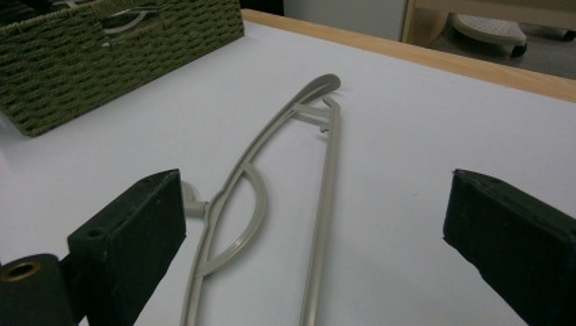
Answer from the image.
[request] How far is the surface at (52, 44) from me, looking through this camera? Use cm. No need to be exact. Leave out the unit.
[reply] 35
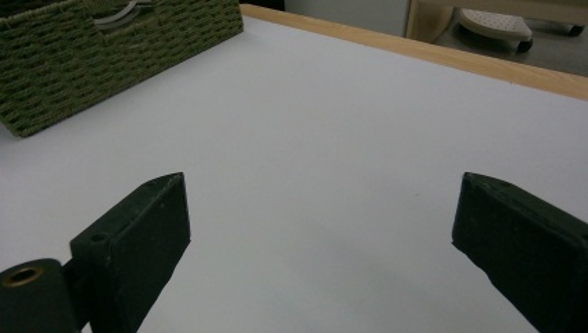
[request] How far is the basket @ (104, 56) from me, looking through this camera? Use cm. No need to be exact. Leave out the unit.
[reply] 40
